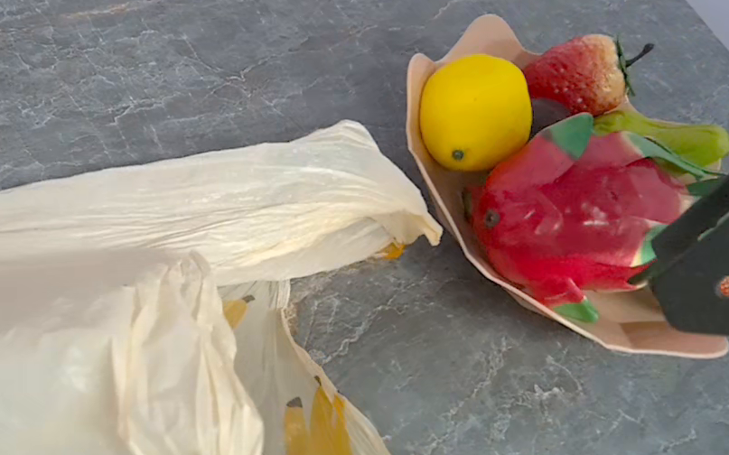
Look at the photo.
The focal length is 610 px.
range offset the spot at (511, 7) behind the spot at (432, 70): 205 mm
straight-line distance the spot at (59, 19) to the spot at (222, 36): 123 mm
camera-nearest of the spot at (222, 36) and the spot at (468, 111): the spot at (468, 111)
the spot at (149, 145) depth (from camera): 381 mm
